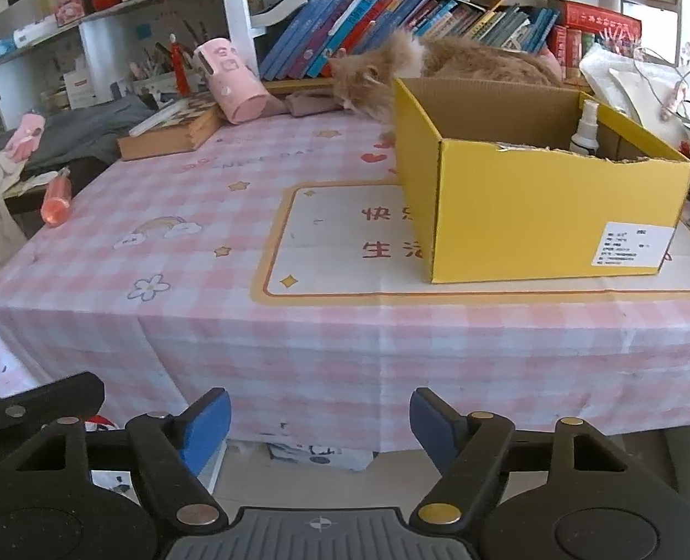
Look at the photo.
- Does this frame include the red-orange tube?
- yes
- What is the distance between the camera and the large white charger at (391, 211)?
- This photo doesn't show any large white charger.
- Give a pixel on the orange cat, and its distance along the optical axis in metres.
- (434, 68), 0.596 m
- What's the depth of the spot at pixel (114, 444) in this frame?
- 0.076 m
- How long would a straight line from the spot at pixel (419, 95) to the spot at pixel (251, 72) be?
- 0.382 m
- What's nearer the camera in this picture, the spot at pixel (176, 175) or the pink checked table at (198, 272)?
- the pink checked table at (198, 272)
